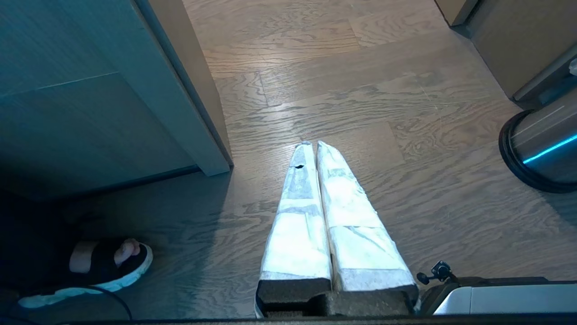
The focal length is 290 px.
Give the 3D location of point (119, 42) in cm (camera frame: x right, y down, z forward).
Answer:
(-19.1, -14.0, 32.5)

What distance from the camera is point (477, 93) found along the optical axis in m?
0.838

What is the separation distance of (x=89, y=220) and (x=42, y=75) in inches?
19.00

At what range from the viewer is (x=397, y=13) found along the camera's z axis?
0.962 meters

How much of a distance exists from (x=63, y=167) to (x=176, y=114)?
0.293 meters

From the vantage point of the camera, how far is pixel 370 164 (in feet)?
2.521

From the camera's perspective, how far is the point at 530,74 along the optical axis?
2.419ft

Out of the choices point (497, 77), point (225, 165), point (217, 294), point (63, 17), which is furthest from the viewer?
point (497, 77)

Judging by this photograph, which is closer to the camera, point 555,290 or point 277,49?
point 555,290

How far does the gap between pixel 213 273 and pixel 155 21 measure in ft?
1.768

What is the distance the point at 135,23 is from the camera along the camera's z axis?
1.009ft

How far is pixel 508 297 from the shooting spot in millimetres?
419

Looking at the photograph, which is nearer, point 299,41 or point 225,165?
point 225,165

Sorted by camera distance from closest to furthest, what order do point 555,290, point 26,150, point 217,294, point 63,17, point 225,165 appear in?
1. point 63,17
2. point 555,290
3. point 26,150
4. point 217,294
5. point 225,165

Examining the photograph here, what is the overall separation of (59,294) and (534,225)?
1.073m

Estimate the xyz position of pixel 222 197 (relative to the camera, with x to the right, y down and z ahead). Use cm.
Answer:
(-16.9, 7.9, 74.3)

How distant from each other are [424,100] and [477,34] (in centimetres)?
28.3

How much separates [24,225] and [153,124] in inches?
11.34

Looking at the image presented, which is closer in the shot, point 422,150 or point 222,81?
point 422,150

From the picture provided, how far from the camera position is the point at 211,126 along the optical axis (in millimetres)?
566

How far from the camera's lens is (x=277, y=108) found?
33.11 inches

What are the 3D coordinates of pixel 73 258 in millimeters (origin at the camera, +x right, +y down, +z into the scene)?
(-460, 195, 616)

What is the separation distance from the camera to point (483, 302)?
41.9 centimetres
